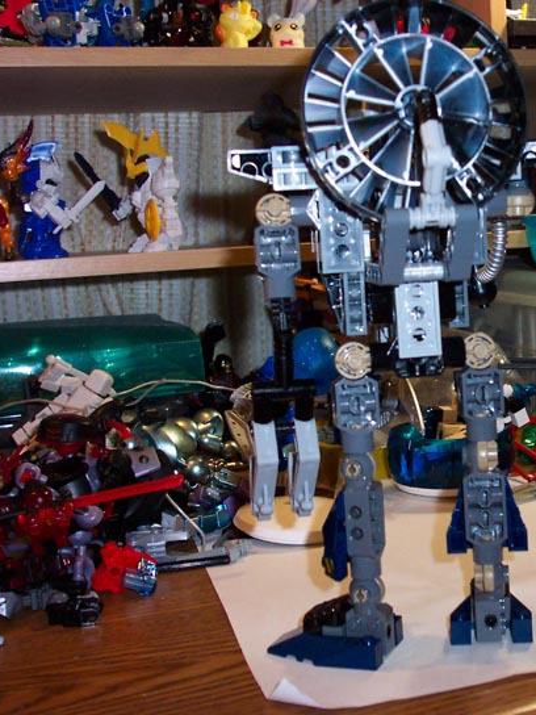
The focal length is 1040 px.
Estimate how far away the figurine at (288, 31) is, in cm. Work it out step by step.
Endpoints: (268, 31), (304, 32)
Real size ≈ 3.1 cm
Apparent size = √((304 − 268)² + (32 − 31)²) = 36 px
Distance = focal length × real size / apparent size = 1040 × 3.1 / 36 = 89.6 cm
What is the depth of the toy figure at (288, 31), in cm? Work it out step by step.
Endpoints: (268, 31), (304, 32)
Real size ≈ 3.1 cm
Apparent size = √((304 − 268)² + (32 − 31)²) = 36 px
Distance = focal length × real size / apparent size = 1040 × 3.1 / 36 = 89.6 cm
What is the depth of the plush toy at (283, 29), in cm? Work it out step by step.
Endpoints: (266, 23), (305, 23)
Real size ≈ 3.3 cm
Apparent size = 305 − 266 = 39 px
Distance = focal length × real size / apparent size = 1040 × 3.3 / 39 = 88.0 cm
